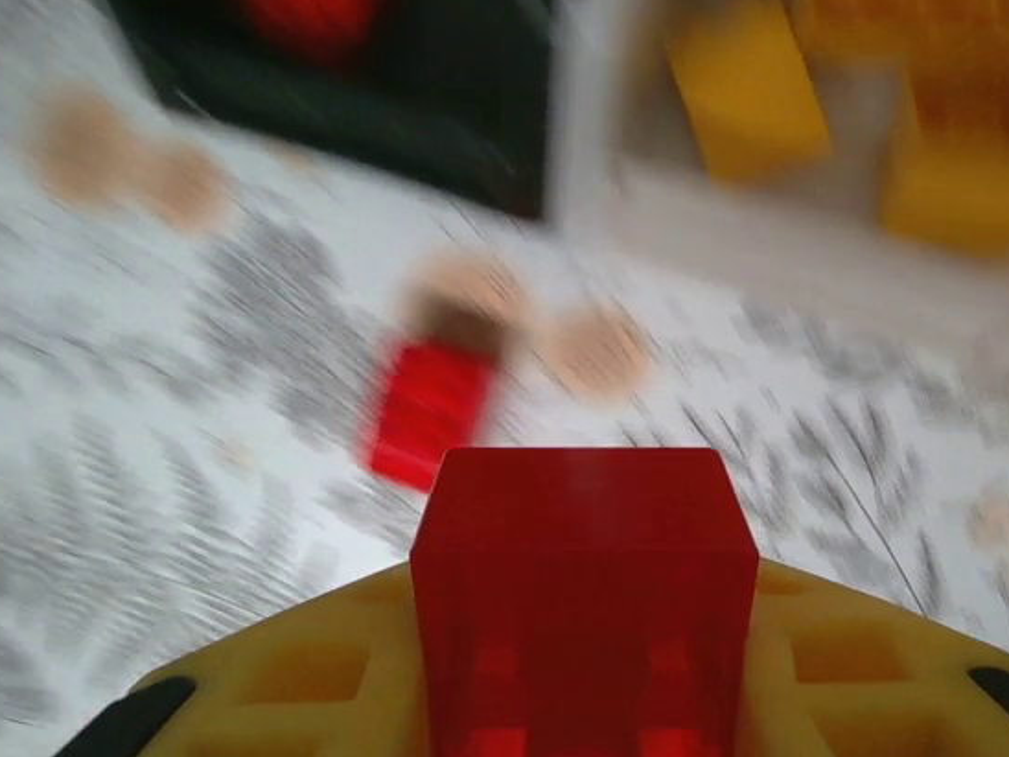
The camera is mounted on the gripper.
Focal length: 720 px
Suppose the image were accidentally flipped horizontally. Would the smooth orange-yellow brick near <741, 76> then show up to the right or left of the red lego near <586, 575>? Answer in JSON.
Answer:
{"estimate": "left"}
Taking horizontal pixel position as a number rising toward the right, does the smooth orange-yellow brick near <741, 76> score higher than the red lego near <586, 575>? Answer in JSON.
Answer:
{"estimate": "yes"}
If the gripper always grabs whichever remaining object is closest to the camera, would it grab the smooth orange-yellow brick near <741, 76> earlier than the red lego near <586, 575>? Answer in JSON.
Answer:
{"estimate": "no"}
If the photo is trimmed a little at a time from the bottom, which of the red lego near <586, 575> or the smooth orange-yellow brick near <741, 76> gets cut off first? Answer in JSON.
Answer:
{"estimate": "the red lego"}
